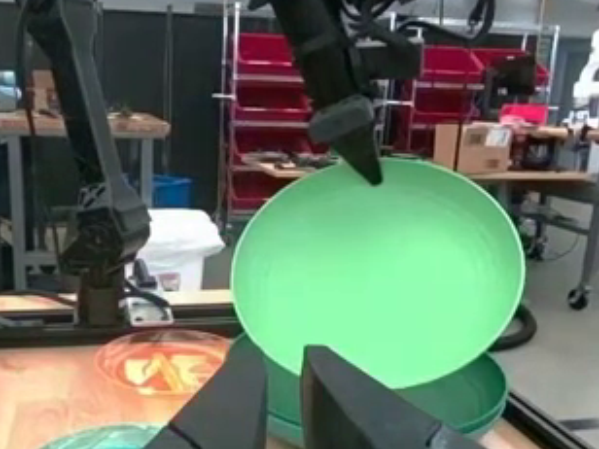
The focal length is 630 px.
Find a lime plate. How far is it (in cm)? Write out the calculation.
Position in the image: (376, 267)
Edge pixels: (236, 254), (521, 288)
Span in pixels = √((521 - 236)² + (288 - 254)²) = 287 px
Actual span ≈ 24.7 cm
Distance = focal length · actual span / span in pixels = 630 · 24.7 / 287 = 54.2 cm
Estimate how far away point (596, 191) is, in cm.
306.1
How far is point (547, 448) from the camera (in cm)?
51.2
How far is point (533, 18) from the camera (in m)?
4.554
